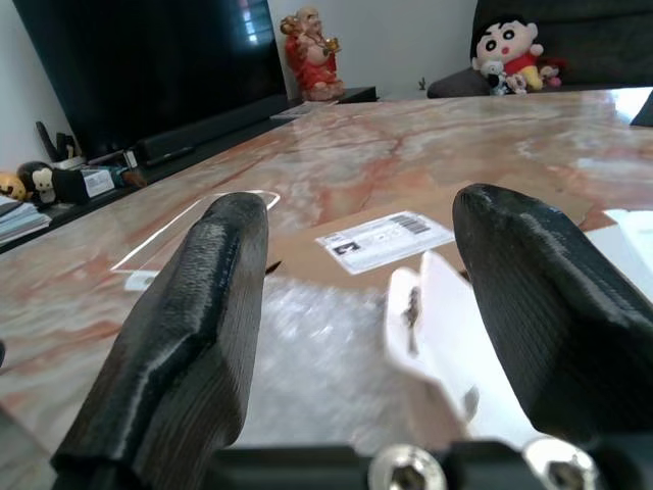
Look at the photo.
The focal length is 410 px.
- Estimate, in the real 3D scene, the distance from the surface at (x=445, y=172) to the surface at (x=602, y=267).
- Looks like 44.9 cm.
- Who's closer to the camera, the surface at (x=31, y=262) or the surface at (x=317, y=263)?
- The surface at (x=317, y=263) is closer to the camera.
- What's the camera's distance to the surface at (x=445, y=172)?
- Roughly 49.0 cm from the viewpoint.
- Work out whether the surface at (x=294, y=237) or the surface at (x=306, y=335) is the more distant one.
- Farther: the surface at (x=294, y=237)
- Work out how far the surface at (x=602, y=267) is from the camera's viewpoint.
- Estimated at 6.1 cm.
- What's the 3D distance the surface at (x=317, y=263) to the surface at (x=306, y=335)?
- Approximately 17.0 cm.
